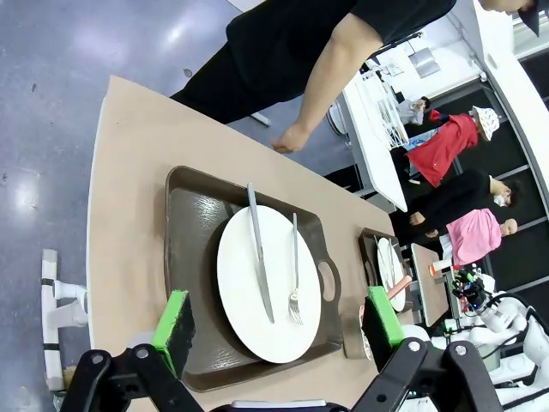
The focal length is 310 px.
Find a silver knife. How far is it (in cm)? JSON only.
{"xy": [261, 257], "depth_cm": 47.1}
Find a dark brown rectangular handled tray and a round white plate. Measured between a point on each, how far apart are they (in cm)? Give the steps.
Dark brown rectangular handled tray: at (190, 215), depth ≈ 41.7 cm
Round white plate: at (236, 291), depth ≈ 41.5 cm
Offset across the image ≈ 12.1 cm
Depth offset = 41.7 − 41.5 = 0.2 cm
Distance = √(offset across the image² + depth offset²) = √(12.1² + 0.2²) = 12.1 cm
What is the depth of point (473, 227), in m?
2.62
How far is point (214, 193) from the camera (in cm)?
45.8
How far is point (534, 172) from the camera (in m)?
3.57
